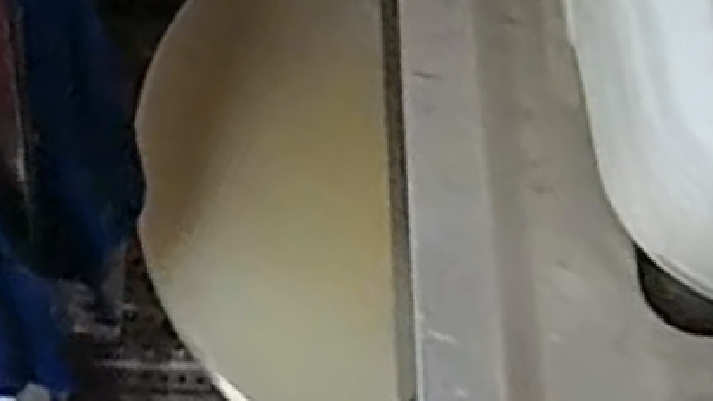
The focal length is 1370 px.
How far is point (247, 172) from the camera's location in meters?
0.88

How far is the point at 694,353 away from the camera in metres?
0.53

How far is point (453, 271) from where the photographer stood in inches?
20.51

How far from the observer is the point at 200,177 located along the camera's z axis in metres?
0.88

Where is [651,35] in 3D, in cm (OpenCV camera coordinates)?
(10.2, -5.8, 48.7)

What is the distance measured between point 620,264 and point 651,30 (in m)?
0.10

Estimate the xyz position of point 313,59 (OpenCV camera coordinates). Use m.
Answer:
(-0.028, -0.090, 0.876)

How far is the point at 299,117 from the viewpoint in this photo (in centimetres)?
87.6

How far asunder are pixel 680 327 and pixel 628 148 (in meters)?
0.07

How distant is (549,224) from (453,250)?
0.154 feet

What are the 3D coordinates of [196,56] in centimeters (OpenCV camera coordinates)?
(-10.5, -9.5, 89.7)

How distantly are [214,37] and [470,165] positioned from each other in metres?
0.39

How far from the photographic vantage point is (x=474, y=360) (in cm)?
50.6

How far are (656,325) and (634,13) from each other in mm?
121

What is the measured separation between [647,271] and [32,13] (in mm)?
263

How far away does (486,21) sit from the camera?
56.9 centimetres

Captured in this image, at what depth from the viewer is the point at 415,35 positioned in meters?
0.55

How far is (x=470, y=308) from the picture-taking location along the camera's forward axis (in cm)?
51.6
